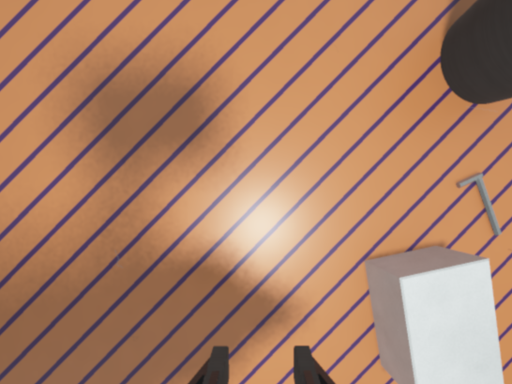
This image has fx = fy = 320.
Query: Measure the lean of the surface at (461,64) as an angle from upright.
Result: about 5°
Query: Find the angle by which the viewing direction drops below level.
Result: about 86°
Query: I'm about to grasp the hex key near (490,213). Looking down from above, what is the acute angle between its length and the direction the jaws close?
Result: about 66°
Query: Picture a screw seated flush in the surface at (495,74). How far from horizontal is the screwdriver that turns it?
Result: about 5°
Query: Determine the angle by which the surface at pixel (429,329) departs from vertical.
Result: about 90°
